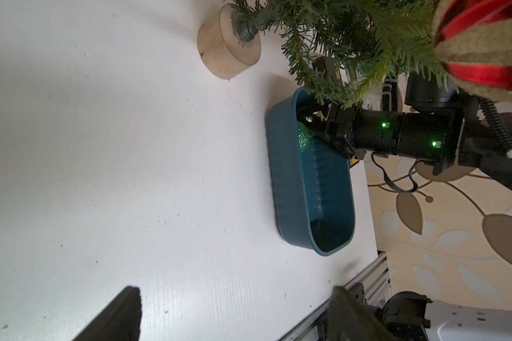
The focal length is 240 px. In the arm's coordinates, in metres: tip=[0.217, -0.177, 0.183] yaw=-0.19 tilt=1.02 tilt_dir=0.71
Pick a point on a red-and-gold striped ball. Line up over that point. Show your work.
Red-and-gold striped ball: pixel (511, 19)
Going straight down, the gripper lands at: (96, 262)
Error right in the picture ≈ 0.048 m
Error up in the picture ≈ 0.093 m
Picture right, in the arm's axes = (cos(yaw), sin(yaw)) = (cos(-0.19), sin(-0.19)) = (0.982, -0.189)
Picture up, in the arm's axes = (-sin(yaw), cos(yaw)) = (0.189, 0.982)
Move = error right × picture right + error up × picture up = 0.048 × (0.982, -0.189) + 0.093 × (0.189, 0.982) = (0.065, 0.082) m
Target = tip + move = (0.217, -0.177) + (0.065, 0.082) = (0.282, -0.095) m
Length of the move = √(0.065² + 0.082²) = 0.105 m
Lined up before the move (within 0.02 m)? 0.105 ≥ 0.02, so no
